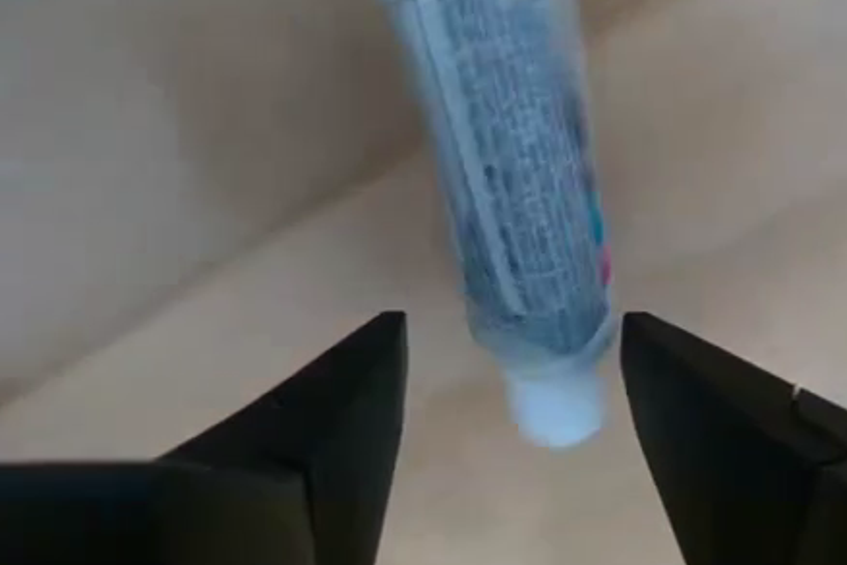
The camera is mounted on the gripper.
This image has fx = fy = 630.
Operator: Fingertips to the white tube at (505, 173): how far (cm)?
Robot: Approximately 4.3cm
